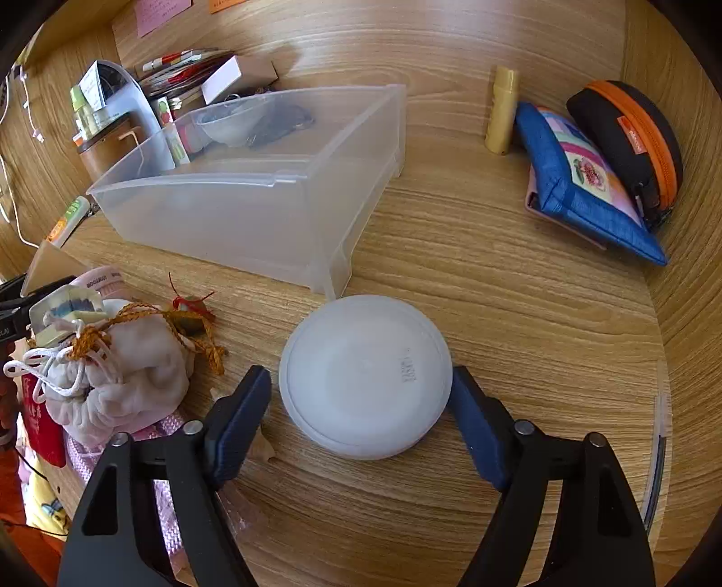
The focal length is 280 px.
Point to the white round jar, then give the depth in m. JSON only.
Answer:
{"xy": [365, 361], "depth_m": 0.097}

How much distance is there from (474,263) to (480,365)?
0.067 metres

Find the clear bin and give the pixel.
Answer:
(216, 198)

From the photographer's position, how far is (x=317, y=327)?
0.106 m

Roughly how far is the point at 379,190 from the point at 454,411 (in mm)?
149

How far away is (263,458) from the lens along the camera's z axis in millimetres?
103

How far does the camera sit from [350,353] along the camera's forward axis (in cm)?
9.9

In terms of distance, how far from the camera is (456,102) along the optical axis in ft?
0.824

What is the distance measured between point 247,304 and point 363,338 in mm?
85

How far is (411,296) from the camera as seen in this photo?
0.490ft

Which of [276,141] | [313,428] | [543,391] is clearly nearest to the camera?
[313,428]

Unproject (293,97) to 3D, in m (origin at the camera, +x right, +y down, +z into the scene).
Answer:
(-0.057, -0.183, 0.199)

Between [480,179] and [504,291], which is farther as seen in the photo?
[480,179]

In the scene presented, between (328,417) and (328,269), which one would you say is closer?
(328,417)

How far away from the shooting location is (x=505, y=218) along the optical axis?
184 millimetres

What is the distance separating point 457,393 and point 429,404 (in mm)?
15

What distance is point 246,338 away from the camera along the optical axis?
0.141 m

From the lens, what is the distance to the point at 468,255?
16.4 centimetres

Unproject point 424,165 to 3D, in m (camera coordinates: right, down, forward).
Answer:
(0.063, -0.125, 0.232)
